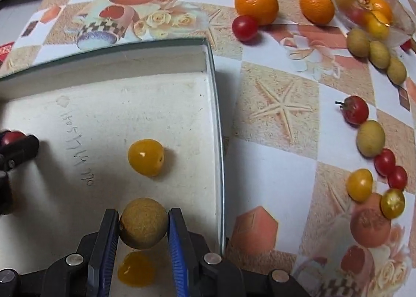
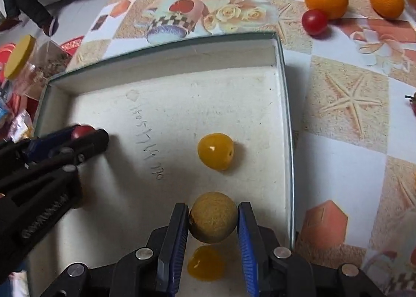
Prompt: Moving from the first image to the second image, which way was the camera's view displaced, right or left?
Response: left

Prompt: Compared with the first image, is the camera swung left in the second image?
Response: yes

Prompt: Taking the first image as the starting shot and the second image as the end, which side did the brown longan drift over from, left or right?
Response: left

